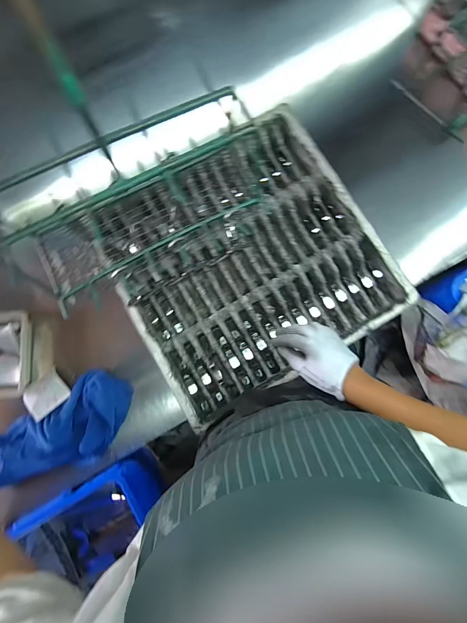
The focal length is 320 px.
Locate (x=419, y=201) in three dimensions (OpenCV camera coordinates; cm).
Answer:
(65.8, -38.8, 112.2)

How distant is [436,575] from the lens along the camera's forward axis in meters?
0.16

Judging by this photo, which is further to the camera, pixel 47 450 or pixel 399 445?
pixel 47 450

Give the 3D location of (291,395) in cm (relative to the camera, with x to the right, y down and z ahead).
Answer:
(8.3, 12.0, 45.6)

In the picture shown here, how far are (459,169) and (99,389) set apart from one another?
1.16 meters

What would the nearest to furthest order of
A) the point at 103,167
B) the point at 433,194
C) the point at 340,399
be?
1. the point at 340,399
2. the point at 103,167
3. the point at 433,194

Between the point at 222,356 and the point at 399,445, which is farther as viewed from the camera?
the point at 222,356

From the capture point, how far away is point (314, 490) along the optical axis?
237 millimetres

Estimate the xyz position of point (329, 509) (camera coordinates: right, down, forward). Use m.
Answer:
(0.066, 0.136, 0.218)

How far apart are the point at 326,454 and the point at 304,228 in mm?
564

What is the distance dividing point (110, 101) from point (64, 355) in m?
0.76

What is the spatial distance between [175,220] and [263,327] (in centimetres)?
32.2

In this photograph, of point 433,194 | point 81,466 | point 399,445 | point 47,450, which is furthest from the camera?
point 433,194

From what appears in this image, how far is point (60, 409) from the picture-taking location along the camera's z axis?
660 millimetres

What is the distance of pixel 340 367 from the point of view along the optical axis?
1.444 ft

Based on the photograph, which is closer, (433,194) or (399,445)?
(399,445)

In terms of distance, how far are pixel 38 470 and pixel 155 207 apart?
61.5 centimetres

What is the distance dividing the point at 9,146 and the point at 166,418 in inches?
34.37

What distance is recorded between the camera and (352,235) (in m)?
0.72

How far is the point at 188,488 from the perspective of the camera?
0.29 m

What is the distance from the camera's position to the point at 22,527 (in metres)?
0.58

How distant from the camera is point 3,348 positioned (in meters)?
0.70

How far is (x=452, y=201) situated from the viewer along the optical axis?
40.63 inches
